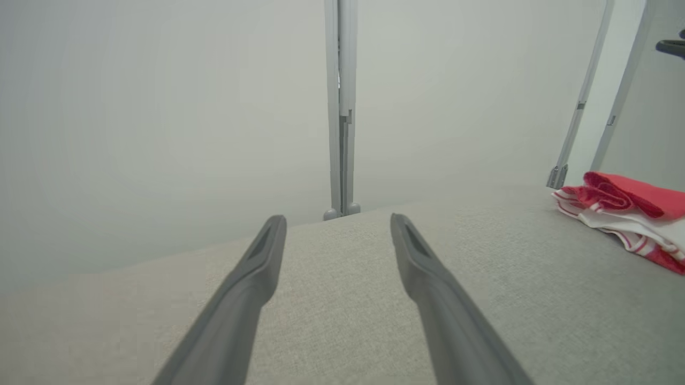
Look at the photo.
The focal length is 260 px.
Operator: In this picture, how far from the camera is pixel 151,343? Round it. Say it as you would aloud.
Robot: Twenty-two centimetres.
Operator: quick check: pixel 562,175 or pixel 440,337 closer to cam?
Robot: Pixel 440,337.
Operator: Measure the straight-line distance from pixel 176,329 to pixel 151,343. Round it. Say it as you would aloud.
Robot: Two centimetres.
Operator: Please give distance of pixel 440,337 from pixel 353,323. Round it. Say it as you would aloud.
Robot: Eighteen centimetres.
